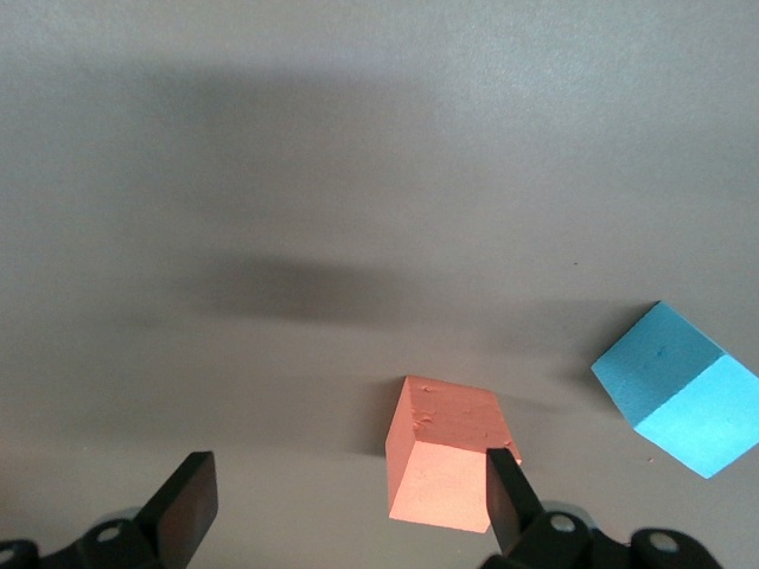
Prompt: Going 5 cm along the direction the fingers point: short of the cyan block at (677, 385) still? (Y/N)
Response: Y.

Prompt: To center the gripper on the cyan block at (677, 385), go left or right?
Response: Right.

